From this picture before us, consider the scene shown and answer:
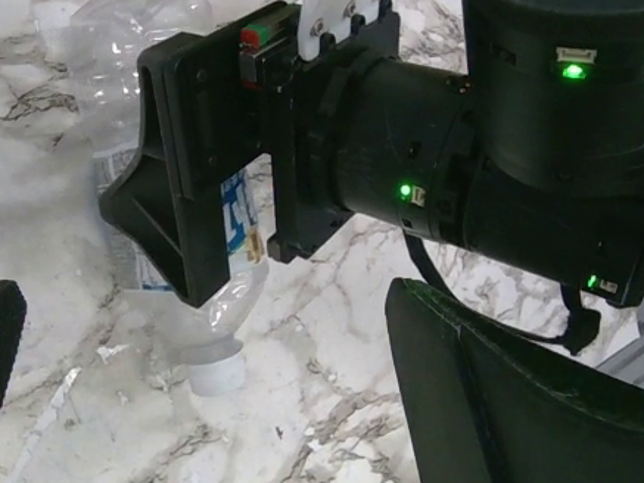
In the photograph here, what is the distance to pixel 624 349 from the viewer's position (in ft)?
2.43

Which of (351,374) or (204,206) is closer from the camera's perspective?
(204,206)

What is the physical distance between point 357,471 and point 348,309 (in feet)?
0.36

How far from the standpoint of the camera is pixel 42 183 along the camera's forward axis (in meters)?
0.29

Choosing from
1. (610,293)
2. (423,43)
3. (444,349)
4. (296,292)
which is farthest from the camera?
(423,43)

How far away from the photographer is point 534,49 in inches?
5.23

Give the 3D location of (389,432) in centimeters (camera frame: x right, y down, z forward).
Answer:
(4.6, 13.6, 47.4)

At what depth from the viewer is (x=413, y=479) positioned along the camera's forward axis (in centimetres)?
49.3

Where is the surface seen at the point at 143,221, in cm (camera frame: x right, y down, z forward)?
(-7.4, -0.8, 25.8)

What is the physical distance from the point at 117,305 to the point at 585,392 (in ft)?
0.90

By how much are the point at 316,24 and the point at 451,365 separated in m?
0.13

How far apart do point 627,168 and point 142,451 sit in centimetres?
27.5

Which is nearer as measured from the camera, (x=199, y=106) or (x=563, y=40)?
(x=563, y=40)

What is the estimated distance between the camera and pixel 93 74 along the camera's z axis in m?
0.31

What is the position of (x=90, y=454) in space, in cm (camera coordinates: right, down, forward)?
(-11.7, 10.8, 31.4)

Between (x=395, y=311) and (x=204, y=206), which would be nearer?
(x=395, y=311)

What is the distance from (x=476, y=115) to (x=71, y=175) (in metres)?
0.21

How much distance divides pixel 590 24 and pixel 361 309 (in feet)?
1.13

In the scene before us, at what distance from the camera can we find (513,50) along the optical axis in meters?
0.14

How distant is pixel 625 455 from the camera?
0.229 ft

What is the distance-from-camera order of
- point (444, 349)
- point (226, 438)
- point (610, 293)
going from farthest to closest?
point (226, 438) > point (610, 293) > point (444, 349)

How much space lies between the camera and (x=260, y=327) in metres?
0.39

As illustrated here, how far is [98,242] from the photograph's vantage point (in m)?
0.32
